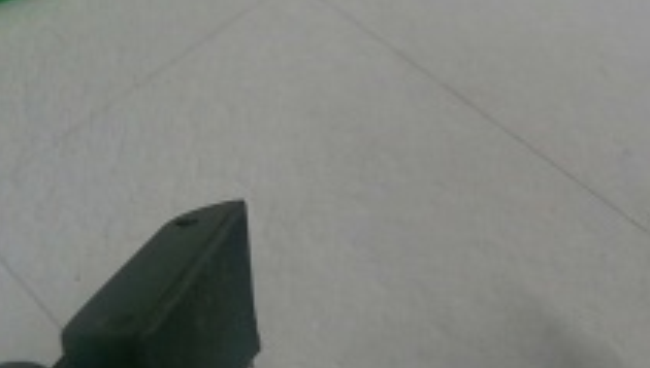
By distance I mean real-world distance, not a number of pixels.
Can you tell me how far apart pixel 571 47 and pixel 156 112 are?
0.10m

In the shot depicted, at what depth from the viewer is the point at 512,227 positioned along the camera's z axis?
0.14 metres

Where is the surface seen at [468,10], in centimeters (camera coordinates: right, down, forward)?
(3.7, -4.4, 16.8)

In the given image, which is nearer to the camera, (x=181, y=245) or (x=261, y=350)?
(x=181, y=245)

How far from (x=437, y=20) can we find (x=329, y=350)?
8.7cm

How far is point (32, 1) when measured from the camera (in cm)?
17.2

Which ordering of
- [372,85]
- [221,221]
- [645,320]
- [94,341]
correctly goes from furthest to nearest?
1. [372,85]
2. [645,320]
3. [221,221]
4. [94,341]

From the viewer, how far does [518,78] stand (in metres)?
0.16

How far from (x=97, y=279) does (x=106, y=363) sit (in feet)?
0.23

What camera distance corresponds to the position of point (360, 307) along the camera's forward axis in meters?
0.13

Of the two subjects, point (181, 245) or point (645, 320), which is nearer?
point (181, 245)

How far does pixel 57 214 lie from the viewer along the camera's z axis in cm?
14.2

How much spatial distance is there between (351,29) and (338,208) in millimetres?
50

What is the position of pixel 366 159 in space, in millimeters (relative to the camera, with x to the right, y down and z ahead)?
(9, -5, 146)

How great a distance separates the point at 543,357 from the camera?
0.400 ft

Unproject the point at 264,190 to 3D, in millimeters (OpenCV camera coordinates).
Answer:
(-12, 1, 143)

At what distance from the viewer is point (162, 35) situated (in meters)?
0.17

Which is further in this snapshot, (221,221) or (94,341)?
(221,221)

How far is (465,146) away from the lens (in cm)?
14.7

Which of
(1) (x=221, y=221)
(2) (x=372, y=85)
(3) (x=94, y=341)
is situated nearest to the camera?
(3) (x=94, y=341)

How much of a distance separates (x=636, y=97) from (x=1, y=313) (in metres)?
0.14

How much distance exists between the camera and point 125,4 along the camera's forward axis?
0.17 metres
